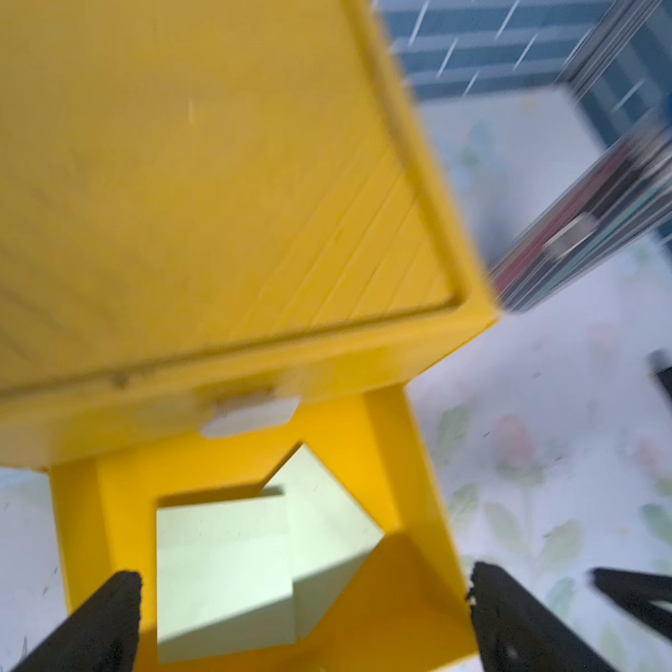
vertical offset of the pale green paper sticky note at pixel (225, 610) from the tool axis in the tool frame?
It's 12.3 cm down.

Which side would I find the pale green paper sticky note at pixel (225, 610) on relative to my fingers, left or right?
Looks like left.

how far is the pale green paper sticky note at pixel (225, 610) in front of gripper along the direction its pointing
6.7 cm from the fingertips.

